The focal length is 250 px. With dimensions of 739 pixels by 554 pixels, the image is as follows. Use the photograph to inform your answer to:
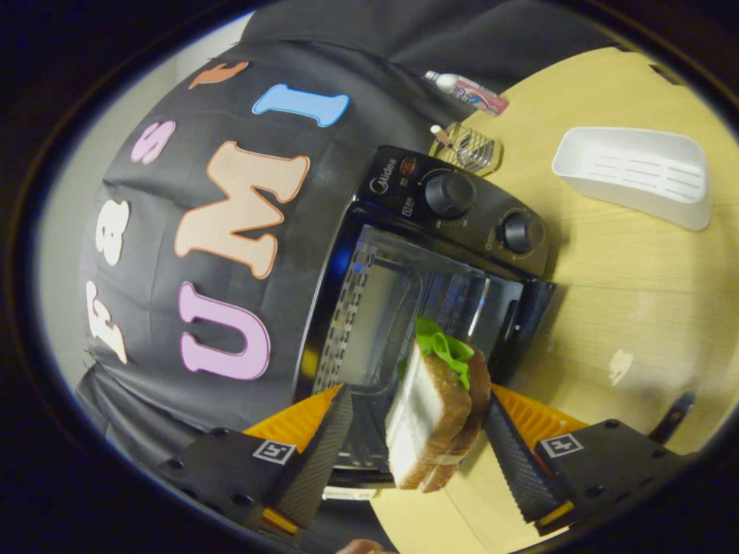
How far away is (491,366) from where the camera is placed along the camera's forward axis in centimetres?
19.1

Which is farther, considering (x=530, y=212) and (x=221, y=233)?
(x=221, y=233)

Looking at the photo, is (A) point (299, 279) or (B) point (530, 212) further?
(A) point (299, 279)

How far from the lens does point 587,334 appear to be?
138 millimetres

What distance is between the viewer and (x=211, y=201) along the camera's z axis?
58.1 centimetres

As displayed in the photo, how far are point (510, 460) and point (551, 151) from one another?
1.198ft

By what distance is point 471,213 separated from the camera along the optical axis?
152 millimetres

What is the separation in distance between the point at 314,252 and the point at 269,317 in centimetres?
22.9

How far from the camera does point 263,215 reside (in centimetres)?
61.3

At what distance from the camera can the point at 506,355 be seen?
181 millimetres

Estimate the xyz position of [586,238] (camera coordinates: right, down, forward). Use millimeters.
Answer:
(192, -43, 164)

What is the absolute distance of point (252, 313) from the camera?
24.46 inches

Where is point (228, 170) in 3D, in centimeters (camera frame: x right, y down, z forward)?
(-42.4, -34.8, 58.2)

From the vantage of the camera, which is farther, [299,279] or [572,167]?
[299,279]

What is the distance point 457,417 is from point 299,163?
2.379 ft

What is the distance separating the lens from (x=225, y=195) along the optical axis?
58.8 centimetres

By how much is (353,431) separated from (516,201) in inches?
12.43
